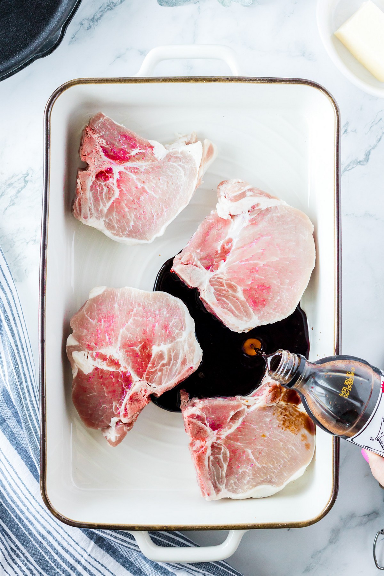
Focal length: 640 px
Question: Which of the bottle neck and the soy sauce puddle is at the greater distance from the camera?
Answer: The soy sauce puddle.

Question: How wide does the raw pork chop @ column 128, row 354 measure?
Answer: 10.1cm.

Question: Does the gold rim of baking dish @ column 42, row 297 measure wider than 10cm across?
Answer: Yep.

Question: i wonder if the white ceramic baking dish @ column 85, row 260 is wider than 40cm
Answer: Nope.

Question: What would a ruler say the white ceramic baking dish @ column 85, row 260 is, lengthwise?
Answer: 42.1cm.

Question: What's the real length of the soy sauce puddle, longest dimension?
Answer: 14.2cm.

